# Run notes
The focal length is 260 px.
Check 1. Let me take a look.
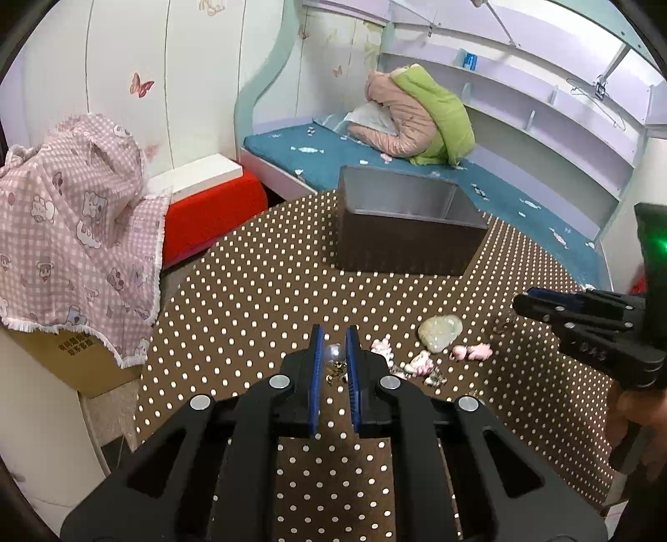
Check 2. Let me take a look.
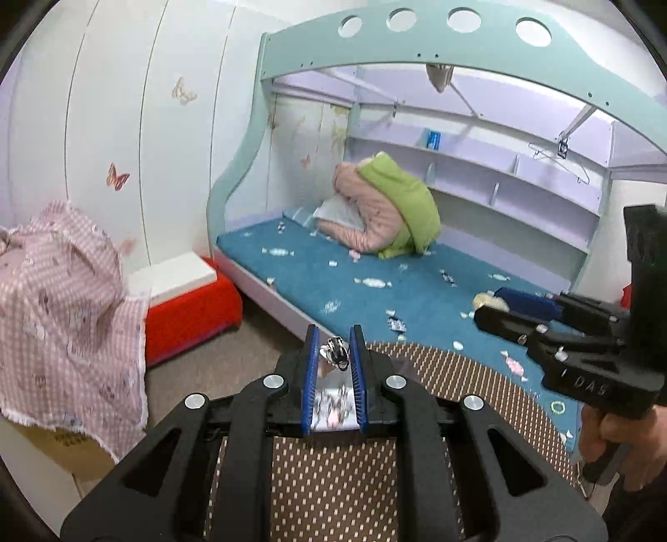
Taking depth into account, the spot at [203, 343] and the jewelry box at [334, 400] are 115 centimeters apart.
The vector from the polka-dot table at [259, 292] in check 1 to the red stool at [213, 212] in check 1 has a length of 101 centimeters.
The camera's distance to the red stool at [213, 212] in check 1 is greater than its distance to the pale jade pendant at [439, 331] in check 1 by 86 centimeters.
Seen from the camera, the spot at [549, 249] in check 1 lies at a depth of 85 centimeters.
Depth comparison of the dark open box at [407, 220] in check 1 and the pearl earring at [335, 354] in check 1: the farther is the dark open box.
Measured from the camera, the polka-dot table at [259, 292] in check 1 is 22 centimeters away.
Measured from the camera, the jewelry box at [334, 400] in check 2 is 32 centimeters away.
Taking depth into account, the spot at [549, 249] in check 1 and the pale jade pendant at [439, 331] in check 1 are 111 centimeters apart.
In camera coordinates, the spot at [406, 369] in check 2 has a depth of 32 centimeters.
